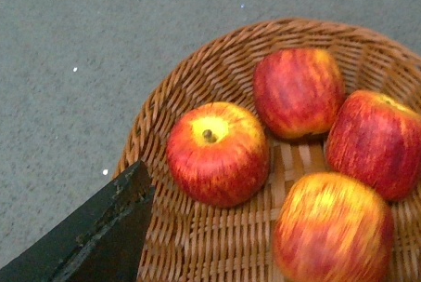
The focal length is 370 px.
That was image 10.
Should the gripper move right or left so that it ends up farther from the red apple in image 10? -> left
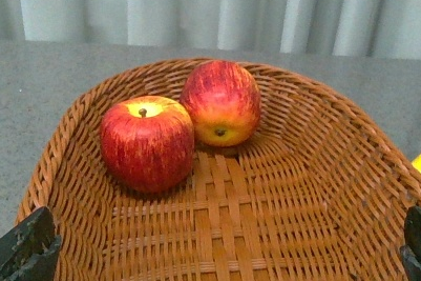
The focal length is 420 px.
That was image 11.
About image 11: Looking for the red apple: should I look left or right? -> left
